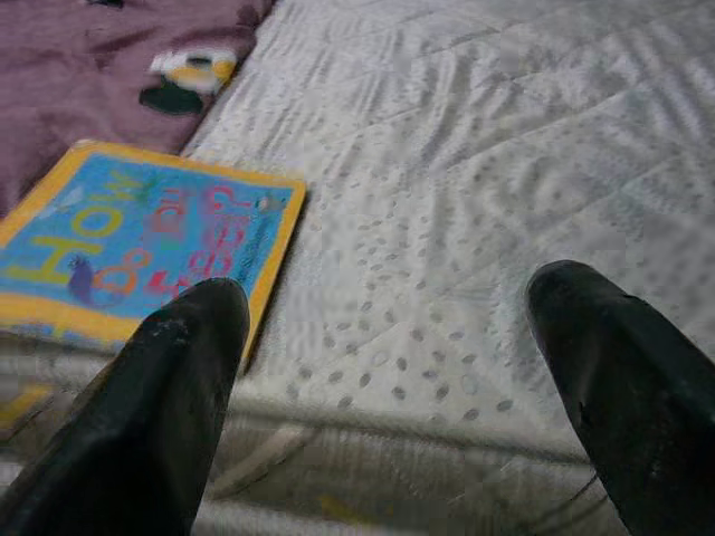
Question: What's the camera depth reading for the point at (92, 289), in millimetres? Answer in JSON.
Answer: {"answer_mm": 271}

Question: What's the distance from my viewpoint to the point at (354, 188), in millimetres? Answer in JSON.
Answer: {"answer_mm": 361}

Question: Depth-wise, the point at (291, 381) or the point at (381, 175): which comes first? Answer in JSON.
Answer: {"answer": "point at (291, 381)"}

